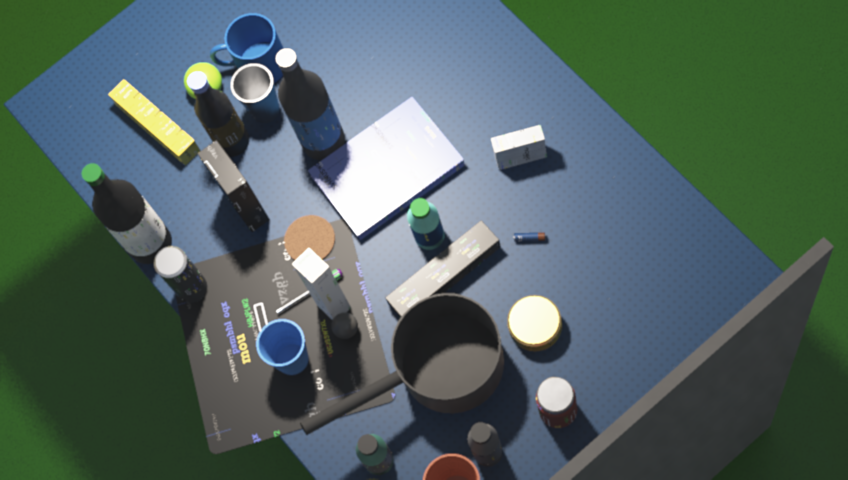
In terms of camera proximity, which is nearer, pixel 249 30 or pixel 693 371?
pixel 693 371

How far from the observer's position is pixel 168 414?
10.984 feet

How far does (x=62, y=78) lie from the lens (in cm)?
269.1

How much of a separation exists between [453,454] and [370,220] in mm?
437

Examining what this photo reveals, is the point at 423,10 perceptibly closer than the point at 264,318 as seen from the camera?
No

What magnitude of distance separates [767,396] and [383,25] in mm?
991

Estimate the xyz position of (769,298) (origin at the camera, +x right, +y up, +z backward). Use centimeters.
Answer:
(49.3, -8.4, -216.1)

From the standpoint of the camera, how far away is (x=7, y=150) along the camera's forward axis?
11.934 ft

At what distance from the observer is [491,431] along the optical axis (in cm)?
225.4

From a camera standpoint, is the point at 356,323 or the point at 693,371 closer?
the point at 693,371

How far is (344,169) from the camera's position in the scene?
253.1 centimetres

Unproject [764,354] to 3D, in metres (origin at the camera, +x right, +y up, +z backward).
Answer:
(0.552, -0.185, -2.452)

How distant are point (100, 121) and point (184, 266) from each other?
1.345 ft

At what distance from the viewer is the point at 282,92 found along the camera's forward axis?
238.6cm

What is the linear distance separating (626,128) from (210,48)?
2.450ft

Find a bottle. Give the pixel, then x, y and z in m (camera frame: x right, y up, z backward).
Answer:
[218,116], at (-0.334, 0.201, -2.459)

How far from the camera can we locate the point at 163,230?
98.55 inches

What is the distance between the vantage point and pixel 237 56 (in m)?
2.545
